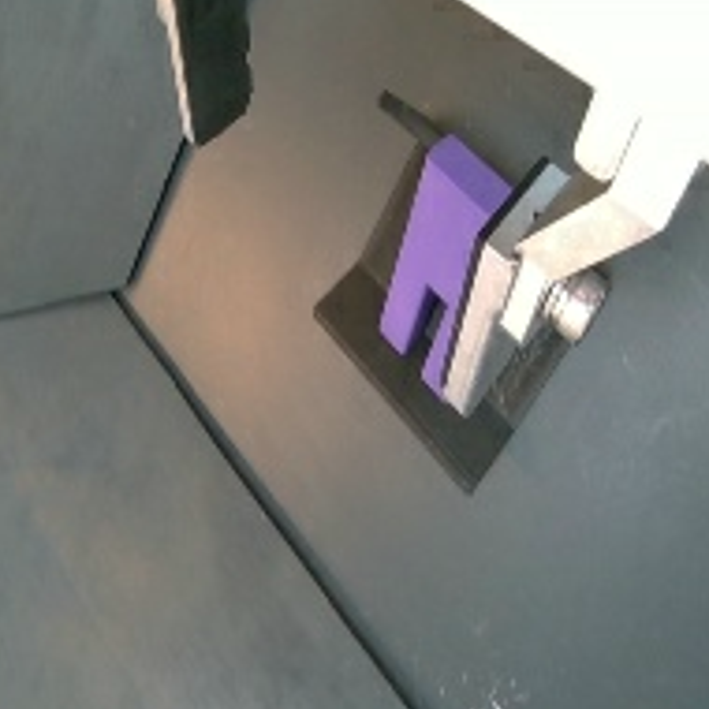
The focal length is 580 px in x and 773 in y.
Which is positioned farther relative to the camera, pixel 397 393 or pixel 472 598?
pixel 472 598

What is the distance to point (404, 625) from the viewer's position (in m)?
0.379

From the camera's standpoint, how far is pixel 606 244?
101 millimetres

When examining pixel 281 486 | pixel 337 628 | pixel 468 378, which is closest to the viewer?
pixel 468 378

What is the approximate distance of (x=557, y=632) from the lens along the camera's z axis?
0.338 m

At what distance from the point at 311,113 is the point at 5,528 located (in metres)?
0.301

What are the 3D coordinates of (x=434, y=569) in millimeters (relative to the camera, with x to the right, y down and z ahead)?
(49, 99, 367)

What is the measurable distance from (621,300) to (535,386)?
2.12 inches

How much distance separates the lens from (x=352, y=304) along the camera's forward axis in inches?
13.81

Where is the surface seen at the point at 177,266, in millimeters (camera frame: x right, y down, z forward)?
(-136, -51, 436)

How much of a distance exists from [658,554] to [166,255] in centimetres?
35.4

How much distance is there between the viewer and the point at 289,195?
390mm

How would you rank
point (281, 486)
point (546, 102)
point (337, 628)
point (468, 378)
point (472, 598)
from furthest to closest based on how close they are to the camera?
point (281, 486), point (337, 628), point (472, 598), point (546, 102), point (468, 378)

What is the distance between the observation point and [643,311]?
1.011 ft

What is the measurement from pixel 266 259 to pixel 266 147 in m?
0.057

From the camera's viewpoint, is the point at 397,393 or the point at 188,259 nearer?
the point at 397,393

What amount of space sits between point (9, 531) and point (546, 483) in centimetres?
35.3

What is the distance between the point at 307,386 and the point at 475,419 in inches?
4.67

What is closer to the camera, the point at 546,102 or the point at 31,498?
the point at 546,102

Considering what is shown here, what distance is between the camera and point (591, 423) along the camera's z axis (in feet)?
1.058

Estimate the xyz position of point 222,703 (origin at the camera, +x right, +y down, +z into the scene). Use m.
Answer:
(-0.083, 0.164, 0.361)

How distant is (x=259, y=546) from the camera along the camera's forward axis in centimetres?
39.8

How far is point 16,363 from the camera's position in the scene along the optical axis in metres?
0.432
